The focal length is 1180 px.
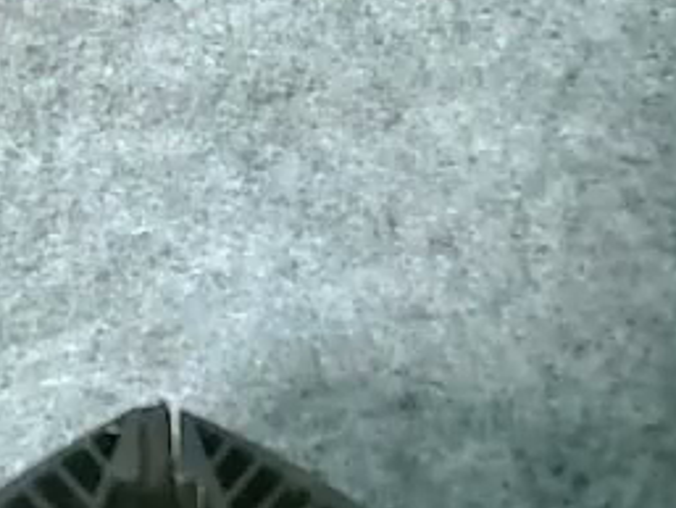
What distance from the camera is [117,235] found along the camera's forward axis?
0.161m

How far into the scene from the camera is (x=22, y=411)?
15.5 centimetres

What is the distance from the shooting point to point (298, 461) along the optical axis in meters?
0.153

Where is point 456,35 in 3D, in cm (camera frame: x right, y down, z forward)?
(1.6, -3.0, 16.7)

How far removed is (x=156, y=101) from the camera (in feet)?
0.544

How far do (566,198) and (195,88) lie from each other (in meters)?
0.053

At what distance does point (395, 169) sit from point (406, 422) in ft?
0.112

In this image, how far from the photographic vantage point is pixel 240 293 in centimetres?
15.8

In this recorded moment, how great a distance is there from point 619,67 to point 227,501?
3.41 inches

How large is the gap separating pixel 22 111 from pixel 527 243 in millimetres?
73

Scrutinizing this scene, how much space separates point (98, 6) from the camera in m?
0.170

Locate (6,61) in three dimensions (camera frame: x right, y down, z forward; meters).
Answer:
(-0.048, -0.028, 0.168)

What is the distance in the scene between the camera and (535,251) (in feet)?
0.520

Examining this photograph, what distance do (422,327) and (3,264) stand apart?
5.8cm

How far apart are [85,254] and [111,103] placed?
0.022m

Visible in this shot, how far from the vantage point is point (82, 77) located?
0.167m

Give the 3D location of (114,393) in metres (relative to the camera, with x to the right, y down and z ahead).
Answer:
(-0.030, 0.018, 0.156)

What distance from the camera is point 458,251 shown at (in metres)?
0.159
